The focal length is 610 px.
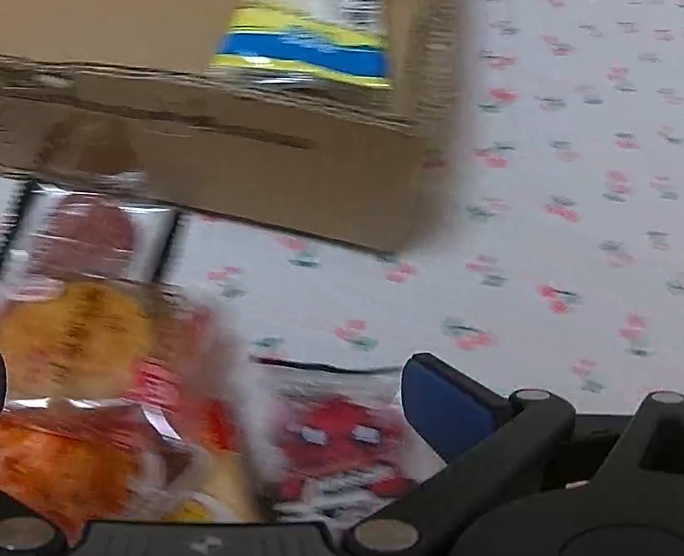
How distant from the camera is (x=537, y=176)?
0.909ft

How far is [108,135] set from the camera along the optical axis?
7.90 inches

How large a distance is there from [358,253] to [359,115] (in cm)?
8.2

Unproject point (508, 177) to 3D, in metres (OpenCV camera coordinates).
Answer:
(0.078, -0.044, 0.274)

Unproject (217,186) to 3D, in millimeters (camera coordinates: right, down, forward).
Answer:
(-45, -34, 221)

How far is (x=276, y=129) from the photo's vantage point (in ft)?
0.606

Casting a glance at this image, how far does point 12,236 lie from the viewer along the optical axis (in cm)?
22.9

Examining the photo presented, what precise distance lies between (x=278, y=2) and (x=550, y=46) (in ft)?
0.523

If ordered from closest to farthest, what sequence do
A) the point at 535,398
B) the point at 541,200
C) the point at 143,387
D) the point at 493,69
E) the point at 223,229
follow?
the point at 535,398 → the point at 143,387 → the point at 223,229 → the point at 541,200 → the point at 493,69

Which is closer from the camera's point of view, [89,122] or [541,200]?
[89,122]

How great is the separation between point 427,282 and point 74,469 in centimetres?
14.9

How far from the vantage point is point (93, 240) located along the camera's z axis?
23.1cm

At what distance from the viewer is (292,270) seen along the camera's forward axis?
242 millimetres

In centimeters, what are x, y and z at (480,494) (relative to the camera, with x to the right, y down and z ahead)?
(1.8, 2.6, 7.1)

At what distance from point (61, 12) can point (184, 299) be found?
16.7 centimetres

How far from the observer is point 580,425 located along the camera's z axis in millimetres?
92

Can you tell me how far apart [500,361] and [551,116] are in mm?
133

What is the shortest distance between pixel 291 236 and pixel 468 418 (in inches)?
5.87

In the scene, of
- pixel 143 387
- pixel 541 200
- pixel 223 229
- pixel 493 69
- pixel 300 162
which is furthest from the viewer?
pixel 493 69

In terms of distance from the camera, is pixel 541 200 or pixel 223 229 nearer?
pixel 223 229

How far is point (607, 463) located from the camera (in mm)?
75

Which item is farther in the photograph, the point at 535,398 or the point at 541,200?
the point at 541,200

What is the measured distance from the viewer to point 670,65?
329mm
